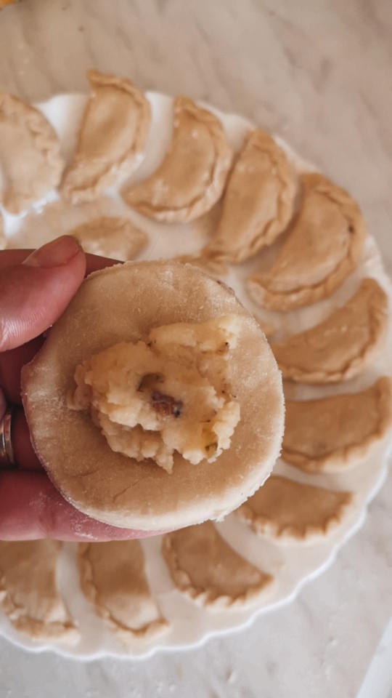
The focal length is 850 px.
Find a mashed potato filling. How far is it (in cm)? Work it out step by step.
Position in the image: (164, 392)
Edges: (70, 408), (229, 376)
Span in the image = √((229 − 70)² + (408 − 376)²) = 162 px
Physical span ≈ 4.5 cm
Depth = focal length × physical span / span in the image = 850 × 4.5 / 162 = 23.6 cm
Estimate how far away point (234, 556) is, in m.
0.341
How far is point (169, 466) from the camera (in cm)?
23.9
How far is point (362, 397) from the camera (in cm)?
35.0
